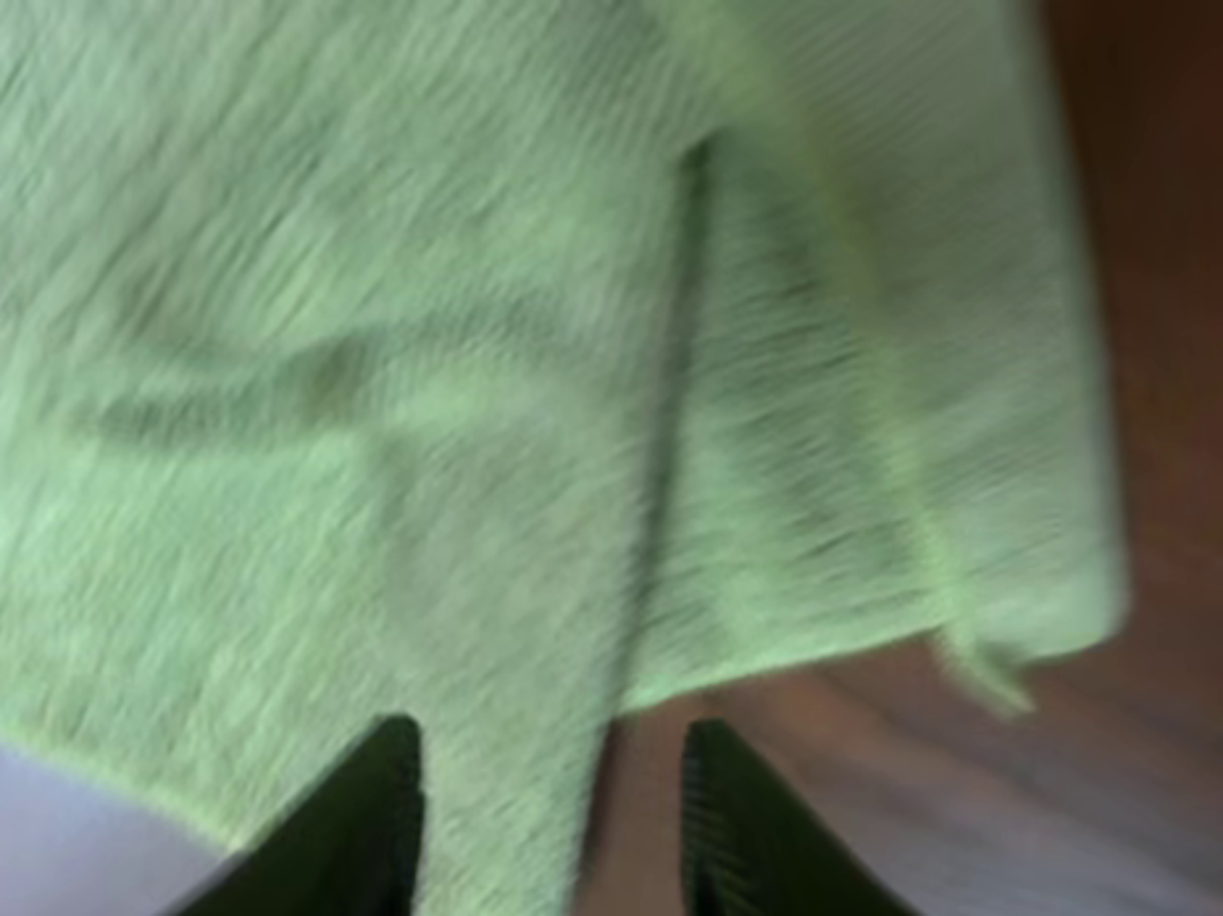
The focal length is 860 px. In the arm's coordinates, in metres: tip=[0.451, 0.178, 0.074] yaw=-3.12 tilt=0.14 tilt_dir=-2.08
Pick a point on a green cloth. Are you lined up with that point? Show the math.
Green cloth: at (201, 393)
Where the gripper would land: (520, 518)
Gap right in the picture ~ -0.061 m
Gap up in the picture ~ 0.026 m
Picture right, in the arm's axes = (cos(yaw), sin(yaw)) = (cos(-3.12), sin(-3.12)) = (-1.000, -0.022)
Picture up, in the arm's axes = (-sin(yaw), cos(yaw)) = (0.022, -1.000)
Move = gap right * picture right + gap up * picture up = -0.061 * (-1.000, -0.022) + 0.026 * (0.022, -1.000) = (0.062, -0.025) m
New position = tip + move = (0.451, 0.178) + (0.062, -0.025) = (0.513, 0.153) m
Distance to move = sqrt(0.062**2 + (-0.025)**2) = 0.067 m
Lined up (within 0.02 m)? 0.067 >= 0.02, so no
